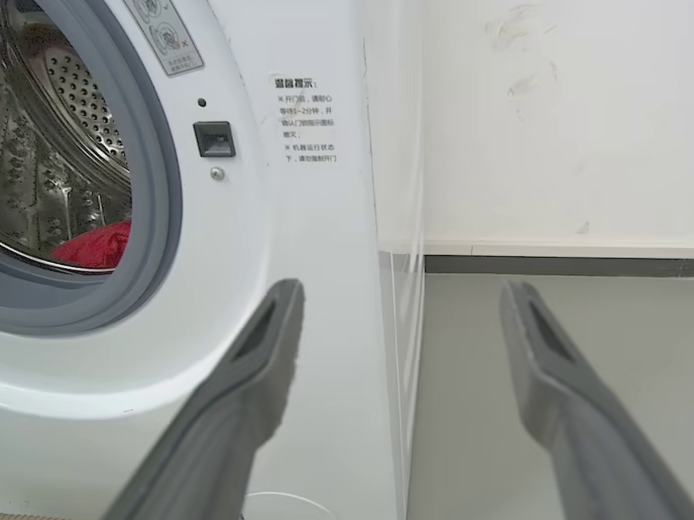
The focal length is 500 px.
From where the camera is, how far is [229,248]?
360 mm

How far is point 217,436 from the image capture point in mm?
76

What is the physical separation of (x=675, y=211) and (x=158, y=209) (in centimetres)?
88.7

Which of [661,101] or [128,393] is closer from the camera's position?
[128,393]

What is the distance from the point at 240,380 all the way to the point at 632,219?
38.22 inches

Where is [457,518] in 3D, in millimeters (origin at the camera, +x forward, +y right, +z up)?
(579, 132, -310)

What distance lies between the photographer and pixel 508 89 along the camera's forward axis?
2.687 ft

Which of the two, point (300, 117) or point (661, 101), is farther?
point (661, 101)

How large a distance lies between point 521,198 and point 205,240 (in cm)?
70.3

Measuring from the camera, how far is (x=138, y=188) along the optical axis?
1.127 feet

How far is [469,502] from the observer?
1.952 feet

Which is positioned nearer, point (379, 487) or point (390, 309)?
point (390, 309)

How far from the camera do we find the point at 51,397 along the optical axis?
0.48 meters

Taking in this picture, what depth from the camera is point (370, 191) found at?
29.6 cm

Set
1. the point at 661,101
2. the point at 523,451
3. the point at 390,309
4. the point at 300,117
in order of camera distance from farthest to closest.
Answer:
the point at 661,101, the point at 523,451, the point at 390,309, the point at 300,117

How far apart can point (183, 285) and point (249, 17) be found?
0.685 ft

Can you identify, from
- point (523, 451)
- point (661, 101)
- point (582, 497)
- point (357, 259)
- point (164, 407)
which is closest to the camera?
point (582, 497)

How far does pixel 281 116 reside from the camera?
0.28 meters

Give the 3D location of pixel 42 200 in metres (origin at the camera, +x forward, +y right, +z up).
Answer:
(0.706, -0.411, 0.081)

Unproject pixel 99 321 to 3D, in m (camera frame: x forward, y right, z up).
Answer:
(0.425, -0.203, -0.051)

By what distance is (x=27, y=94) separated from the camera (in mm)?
733

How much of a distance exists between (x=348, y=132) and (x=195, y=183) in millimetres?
120

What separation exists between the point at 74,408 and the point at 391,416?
11.66 inches
